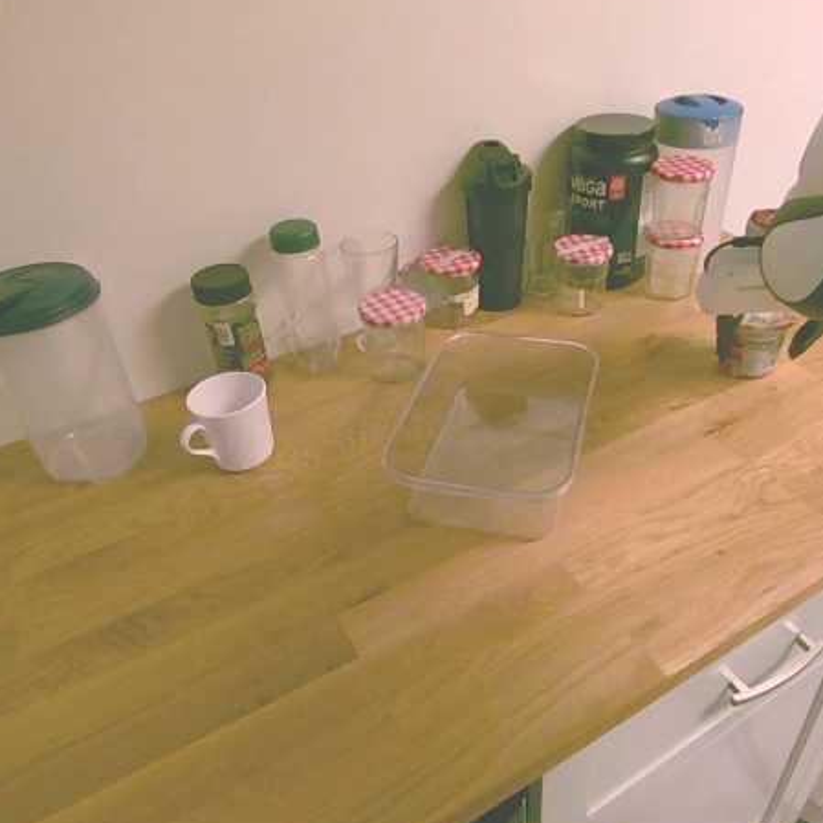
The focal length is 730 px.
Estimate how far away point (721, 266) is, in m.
0.73
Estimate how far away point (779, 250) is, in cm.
57.7
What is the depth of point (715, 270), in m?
0.74
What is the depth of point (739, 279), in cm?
74.0
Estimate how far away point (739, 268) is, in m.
0.73
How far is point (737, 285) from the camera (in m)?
0.75
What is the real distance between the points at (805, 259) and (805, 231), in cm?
2.1
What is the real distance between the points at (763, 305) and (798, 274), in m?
0.21
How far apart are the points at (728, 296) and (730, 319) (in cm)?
5.0
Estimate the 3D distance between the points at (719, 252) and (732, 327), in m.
0.12
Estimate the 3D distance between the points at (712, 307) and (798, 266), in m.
0.21
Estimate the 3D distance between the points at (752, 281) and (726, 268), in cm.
3.9
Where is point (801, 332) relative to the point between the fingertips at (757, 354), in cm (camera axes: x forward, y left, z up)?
-2.8, -3.9, 2.3
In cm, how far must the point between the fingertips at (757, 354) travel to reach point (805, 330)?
5.9
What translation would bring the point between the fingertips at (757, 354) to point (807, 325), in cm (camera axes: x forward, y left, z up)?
-4.2, -3.9, 3.0
